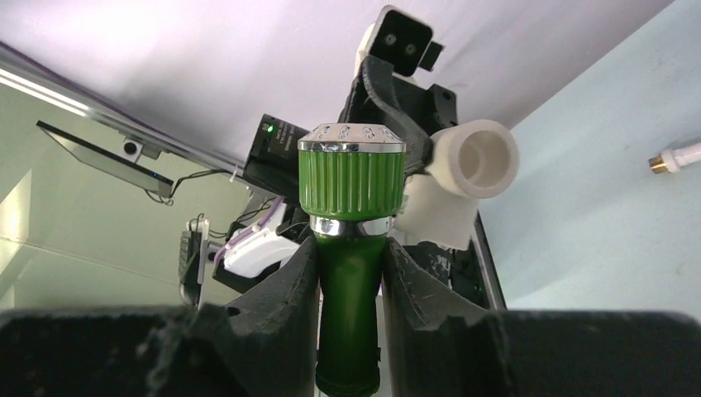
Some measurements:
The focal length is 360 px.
Q1. The surface at x=500, y=31 farther than the surface at x=339, y=170 by? Give it in centimetres. Number only.
A1. 45.5

